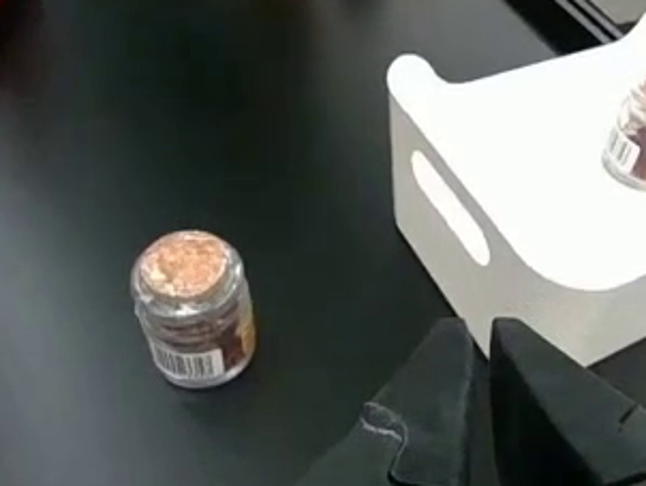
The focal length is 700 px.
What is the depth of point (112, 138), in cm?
36.2
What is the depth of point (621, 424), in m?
0.071
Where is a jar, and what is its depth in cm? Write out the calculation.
Position in the image: (189, 285)
Edge pixels: (139, 320), (248, 298)
Apparent size = sqrt((248 - 139)^2 + (320 - 298)^2) = 111 px
Real size ≈ 3.8 cm
Depth = focal length * real size / apparent size = 700 * 3.8 / 111 = 24.0 cm
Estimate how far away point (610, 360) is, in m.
0.308
